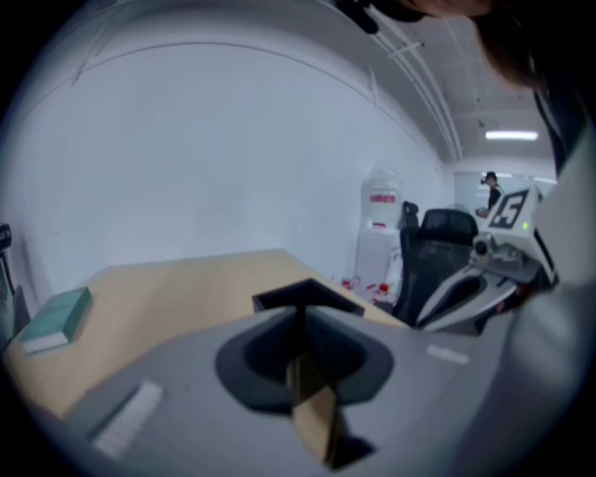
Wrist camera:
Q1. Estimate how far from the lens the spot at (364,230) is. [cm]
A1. 103.8 centimeters, roughly.

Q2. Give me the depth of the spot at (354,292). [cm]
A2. I'd estimate 86.6 centimeters.

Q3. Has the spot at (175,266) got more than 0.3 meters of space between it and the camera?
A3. yes

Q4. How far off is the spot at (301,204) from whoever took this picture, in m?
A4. 0.813 meters or so.

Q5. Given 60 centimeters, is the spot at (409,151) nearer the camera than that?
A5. no

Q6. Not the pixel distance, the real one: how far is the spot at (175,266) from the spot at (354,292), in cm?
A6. Best guess: 99.7 centimeters.

